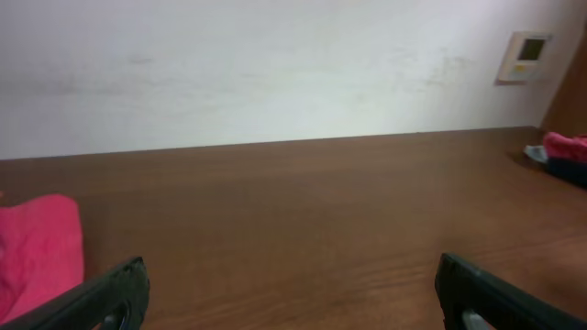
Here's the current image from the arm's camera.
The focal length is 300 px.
the cloth at [41, 252] offset from gripper (L/R): 247 mm left.
forward reach from fingertips to the cloth at [41, 252]: 150 mm.
